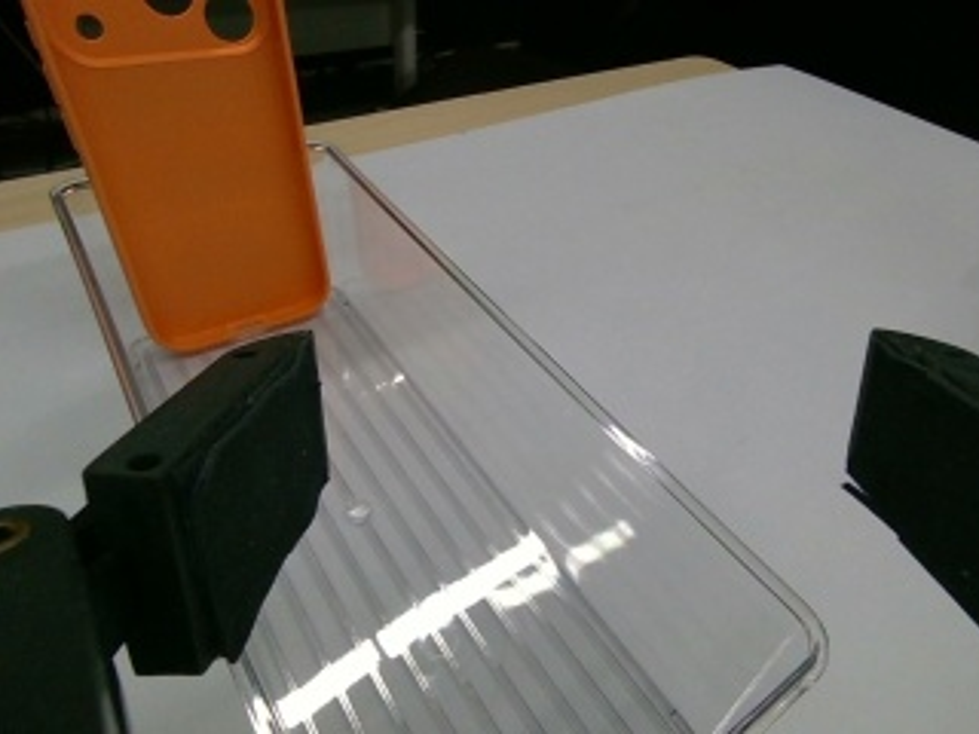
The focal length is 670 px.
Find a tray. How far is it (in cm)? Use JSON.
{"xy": [518, 588], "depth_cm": 21.0}
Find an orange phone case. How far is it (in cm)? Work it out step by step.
Location: (172, 74)
Edge pixels: (92, 179), (300, 127)
Apparent size = sqrt((300 - 92)^2 + (179 - 127)^2) = 214 px
True size ≈ 7.3 cm
Distance = focal length * true size / apparent size = 670 * 7.3 / 214 = 22.9 cm
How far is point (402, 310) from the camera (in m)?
0.309
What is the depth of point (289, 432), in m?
0.088
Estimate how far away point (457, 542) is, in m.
0.220
